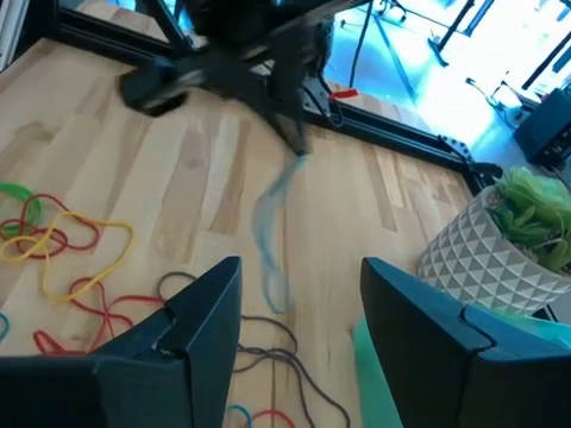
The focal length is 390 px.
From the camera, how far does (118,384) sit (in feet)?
0.12

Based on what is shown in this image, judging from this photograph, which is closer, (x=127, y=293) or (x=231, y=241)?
(x=127, y=293)

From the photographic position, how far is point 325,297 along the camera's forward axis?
0.41m

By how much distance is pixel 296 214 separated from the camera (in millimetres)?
484

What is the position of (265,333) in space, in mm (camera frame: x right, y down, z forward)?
(-18, 110, 359)

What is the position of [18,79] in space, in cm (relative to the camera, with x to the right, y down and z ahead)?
(-33.0, -16.7, 46.3)

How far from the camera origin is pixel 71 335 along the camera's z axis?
0.966 feet

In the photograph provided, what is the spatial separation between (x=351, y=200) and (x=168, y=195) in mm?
251

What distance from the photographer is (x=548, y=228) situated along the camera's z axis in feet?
1.25

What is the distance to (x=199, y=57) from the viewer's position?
236 mm

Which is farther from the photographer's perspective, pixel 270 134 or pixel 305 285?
pixel 270 134

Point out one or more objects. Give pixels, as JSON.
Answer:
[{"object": "band", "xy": [270, 238]}]

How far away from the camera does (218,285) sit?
0.09 metres

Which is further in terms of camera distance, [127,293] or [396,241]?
[396,241]

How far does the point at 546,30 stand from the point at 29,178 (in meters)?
4.84

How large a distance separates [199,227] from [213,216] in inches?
0.95

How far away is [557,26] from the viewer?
3.75 m

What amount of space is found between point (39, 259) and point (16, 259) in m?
0.02
